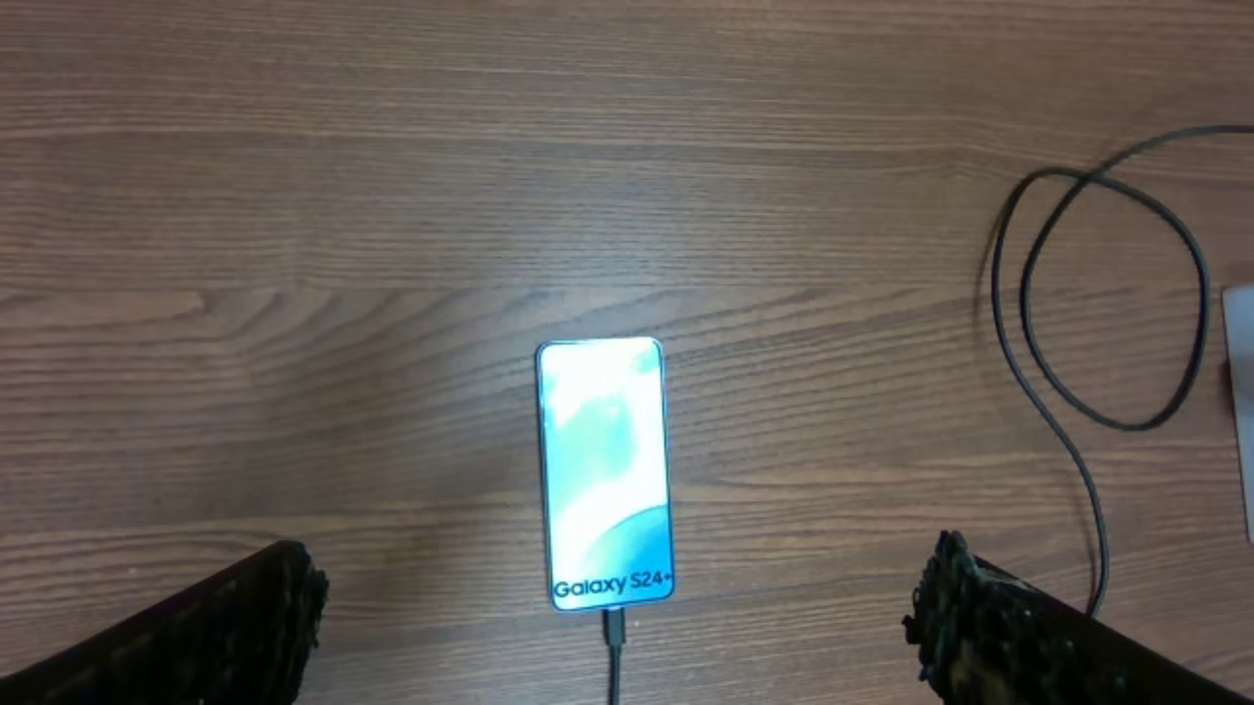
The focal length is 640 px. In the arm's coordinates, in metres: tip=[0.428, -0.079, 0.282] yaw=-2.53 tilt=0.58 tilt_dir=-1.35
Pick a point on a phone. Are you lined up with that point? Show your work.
Phone: pixel (602, 388)
Going straight down, the gripper lands at: (508, 447)
Error right in the image ≈ 0.054 m
Error up in the image ≈ 0.035 m
Image right, in the arm's axes = (cos(yaw), sin(yaw)) = (cos(-2.53), sin(-2.53)) = (-0.819, -0.574)
Image up, in the arm's axes = (-sin(yaw), cos(yaw)) = (0.574, -0.819)
Move = error right × image right + error up × image up = 0.054 × (-0.819, -0.574) + 0.035 × (0.574, -0.819) = (-0.024, -0.060) m
Goal = tip + move = (0.428, -0.079) + (-0.024, -0.060) = (0.404, -0.139) m
Distance to move = √((-0.024)² + (-0.060)²) = 0.065 m
Lined up (within 0.02 m)? 0.065 ≥ 0.02, so no
